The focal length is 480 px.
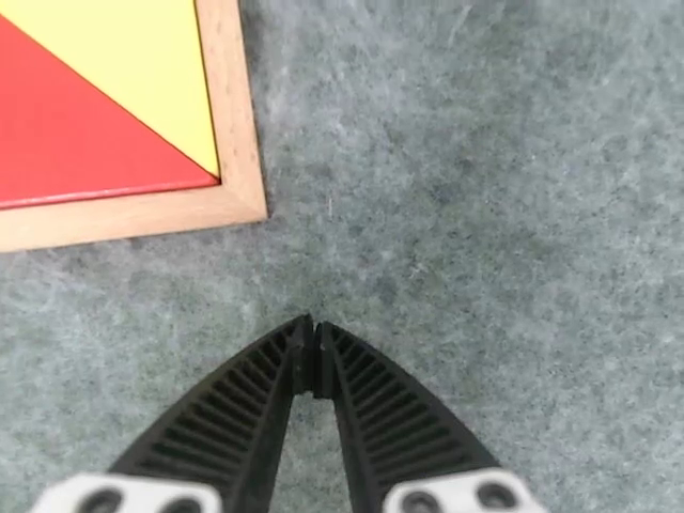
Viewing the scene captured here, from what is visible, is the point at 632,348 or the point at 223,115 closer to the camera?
the point at 223,115

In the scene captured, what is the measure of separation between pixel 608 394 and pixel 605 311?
0.026 meters

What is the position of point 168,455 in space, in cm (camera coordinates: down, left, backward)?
(3.5, 3.2, -8.5)

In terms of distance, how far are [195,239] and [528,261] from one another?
9.5 centimetres

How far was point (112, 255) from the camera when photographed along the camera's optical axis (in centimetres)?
12.5

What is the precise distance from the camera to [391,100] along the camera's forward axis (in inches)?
5.26

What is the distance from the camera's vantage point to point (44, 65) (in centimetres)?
11.2

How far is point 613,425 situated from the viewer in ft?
0.488

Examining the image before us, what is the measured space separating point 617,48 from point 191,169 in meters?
0.127

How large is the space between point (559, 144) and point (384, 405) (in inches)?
3.73

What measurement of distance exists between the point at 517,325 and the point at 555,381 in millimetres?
21

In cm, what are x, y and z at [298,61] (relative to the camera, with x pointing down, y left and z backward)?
(-5.2, 1.4, -13.0)

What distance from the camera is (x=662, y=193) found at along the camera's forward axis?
0.147 meters

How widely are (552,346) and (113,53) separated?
0.141 m

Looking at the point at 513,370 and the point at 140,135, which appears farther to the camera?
the point at 513,370

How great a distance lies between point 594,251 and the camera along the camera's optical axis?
0.145 m

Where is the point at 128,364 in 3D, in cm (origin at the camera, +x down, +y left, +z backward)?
(2.8, 5.9, -12.8)

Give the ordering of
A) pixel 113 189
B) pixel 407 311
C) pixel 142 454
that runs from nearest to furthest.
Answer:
pixel 142 454, pixel 113 189, pixel 407 311

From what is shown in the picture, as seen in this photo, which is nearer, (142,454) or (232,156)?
(142,454)

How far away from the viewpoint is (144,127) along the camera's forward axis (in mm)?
116

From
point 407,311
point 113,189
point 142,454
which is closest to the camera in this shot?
point 142,454

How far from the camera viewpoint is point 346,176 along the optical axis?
5.24 inches

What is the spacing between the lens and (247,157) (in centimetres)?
12.1
